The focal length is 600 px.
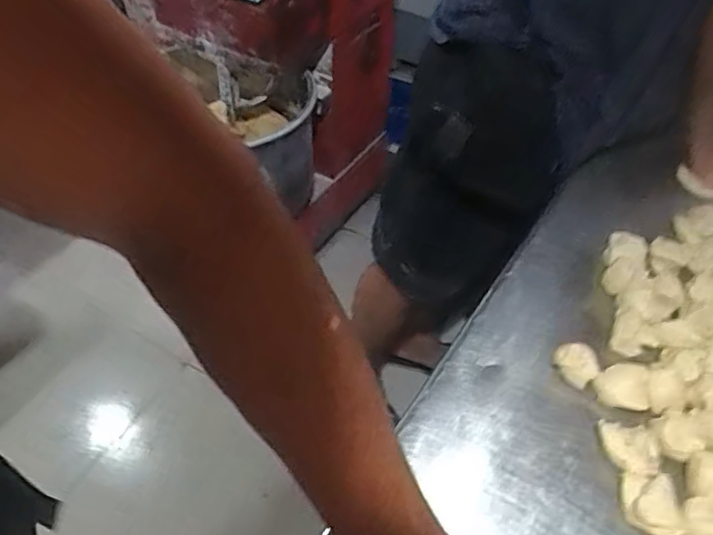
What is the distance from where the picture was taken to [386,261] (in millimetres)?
912

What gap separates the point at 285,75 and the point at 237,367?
99.7 centimetres

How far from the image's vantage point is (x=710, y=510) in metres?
0.362

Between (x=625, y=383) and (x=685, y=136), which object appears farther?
(x=685, y=136)

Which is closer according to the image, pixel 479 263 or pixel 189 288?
pixel 189 288

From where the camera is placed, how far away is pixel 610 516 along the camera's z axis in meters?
0.378

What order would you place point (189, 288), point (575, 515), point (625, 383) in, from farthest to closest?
1. point (625, 383)
2. point (575, 515)
3. point (189, 288)

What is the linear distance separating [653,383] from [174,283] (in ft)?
1.123

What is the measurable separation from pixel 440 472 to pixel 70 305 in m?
1.328

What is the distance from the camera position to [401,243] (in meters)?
0.861

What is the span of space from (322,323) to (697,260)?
40.2 cm

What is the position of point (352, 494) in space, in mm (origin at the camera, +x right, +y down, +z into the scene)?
(-2, 104, 276)

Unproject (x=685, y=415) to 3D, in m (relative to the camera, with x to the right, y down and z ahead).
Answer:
(0.222, 0.100, 0.403)

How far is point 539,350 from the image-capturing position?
455 millimetres

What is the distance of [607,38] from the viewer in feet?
1.815

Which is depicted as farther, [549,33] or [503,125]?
[503,125]

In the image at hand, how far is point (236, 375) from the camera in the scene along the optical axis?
0.886 feet

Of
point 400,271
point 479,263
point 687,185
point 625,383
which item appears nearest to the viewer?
point 625,383

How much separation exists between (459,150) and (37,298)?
1.236 meters

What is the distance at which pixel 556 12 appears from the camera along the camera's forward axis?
0.537 m

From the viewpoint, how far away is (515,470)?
39.6cm

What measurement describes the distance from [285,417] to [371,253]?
2.160 feet

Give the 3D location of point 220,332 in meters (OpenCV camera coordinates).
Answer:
(-0.059, 0.028, 0.258)
